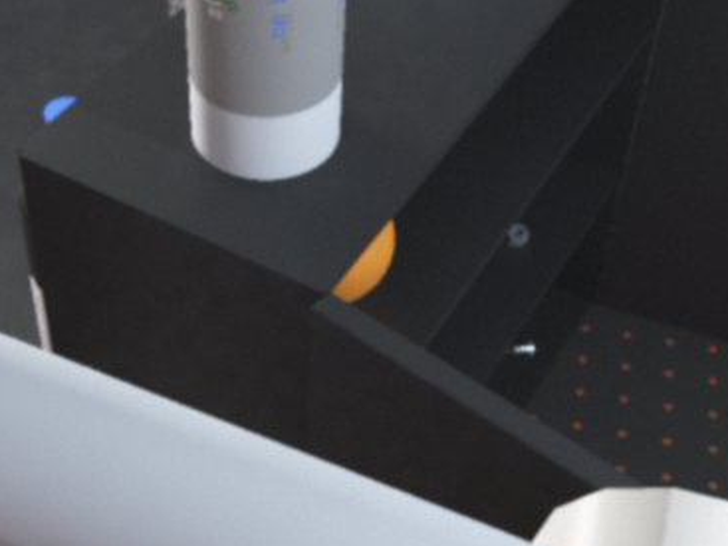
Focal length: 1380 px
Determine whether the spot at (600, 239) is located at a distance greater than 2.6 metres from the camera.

no

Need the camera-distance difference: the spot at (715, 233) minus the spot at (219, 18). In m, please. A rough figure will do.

approximately 0.6 metres

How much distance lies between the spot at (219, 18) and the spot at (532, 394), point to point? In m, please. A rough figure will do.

approximately 0.7 metres

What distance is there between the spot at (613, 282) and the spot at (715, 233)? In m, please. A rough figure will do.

approximately 0.1 metres

